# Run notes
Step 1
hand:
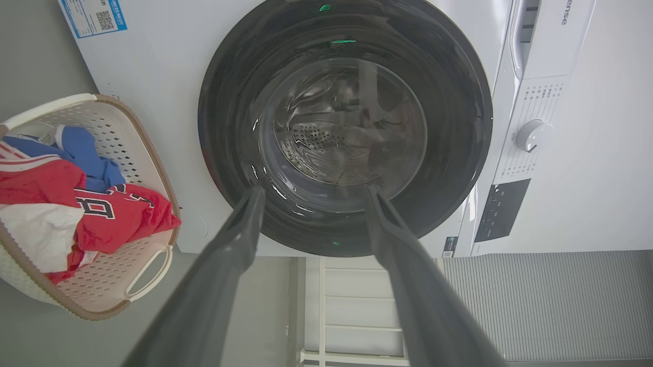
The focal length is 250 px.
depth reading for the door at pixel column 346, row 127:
19.1 in.
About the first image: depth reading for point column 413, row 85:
15.4 in.
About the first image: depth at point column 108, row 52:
16.5 in.
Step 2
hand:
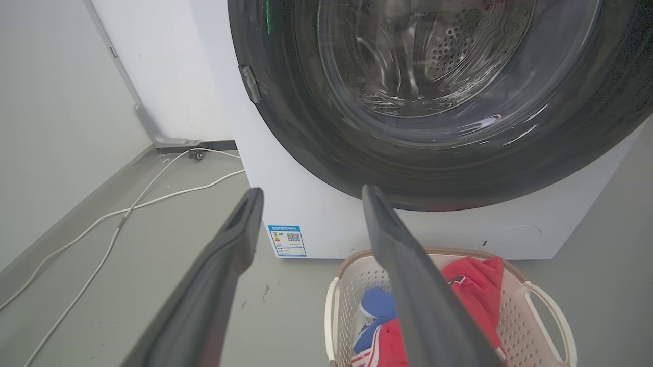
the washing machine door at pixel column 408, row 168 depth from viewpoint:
14.5 in.
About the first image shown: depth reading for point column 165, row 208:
18.5 in.
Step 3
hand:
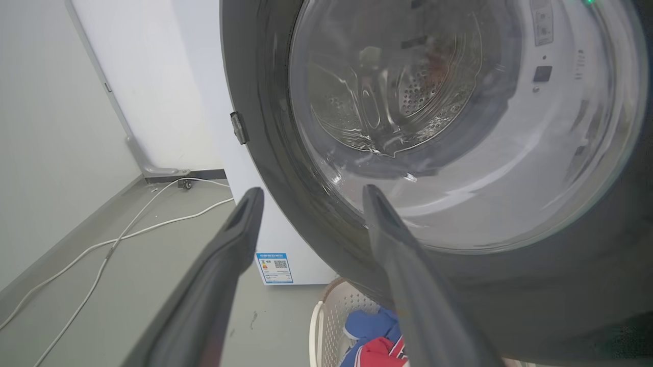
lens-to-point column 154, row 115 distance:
39.8 in.
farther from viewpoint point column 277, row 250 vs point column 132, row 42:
Point column 132, row 42.
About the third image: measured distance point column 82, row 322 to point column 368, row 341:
28.7 in.
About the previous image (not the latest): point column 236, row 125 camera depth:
15.2 in.
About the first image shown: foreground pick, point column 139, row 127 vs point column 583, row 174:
Point column 139, row 127.
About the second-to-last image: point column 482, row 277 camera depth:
15.1 in.
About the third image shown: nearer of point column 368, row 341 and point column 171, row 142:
Point column 368, row 341.
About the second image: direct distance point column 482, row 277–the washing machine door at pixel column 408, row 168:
8.3 in.
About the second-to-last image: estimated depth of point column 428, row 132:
15.1 in.
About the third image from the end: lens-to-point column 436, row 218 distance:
18.4 in.
